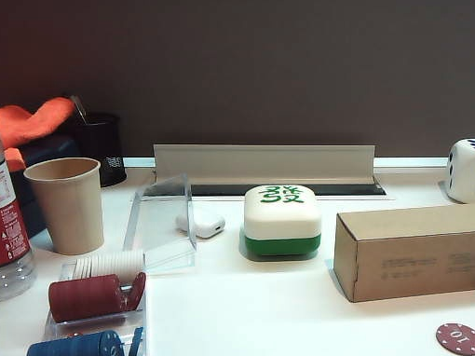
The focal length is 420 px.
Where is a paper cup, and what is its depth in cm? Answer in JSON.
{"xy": [64, 184], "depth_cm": 43.9}
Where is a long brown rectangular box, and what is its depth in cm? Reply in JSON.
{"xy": [394, 253], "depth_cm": 39.3}
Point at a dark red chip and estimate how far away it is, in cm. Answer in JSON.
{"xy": [455, 337], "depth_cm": 36.1}
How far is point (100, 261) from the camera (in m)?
0.391
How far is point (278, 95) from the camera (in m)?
0.699
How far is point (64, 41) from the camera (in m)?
0.639
